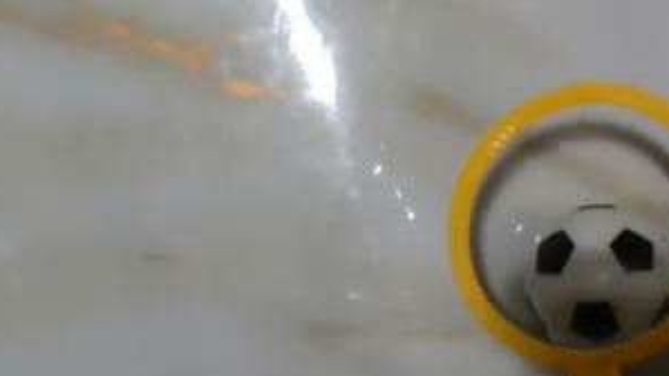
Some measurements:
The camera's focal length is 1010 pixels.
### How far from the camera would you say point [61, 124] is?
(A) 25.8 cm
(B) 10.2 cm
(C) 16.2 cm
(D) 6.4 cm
(A)

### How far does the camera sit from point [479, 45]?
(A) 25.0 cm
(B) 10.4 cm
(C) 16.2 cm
(A)

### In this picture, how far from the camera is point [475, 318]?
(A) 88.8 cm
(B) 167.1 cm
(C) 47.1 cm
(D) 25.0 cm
(D)

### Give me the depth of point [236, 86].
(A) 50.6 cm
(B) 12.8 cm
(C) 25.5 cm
(C)

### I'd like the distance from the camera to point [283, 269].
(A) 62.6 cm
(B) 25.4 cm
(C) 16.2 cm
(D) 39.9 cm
(B)

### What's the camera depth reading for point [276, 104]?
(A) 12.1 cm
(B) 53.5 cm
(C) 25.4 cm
(C)

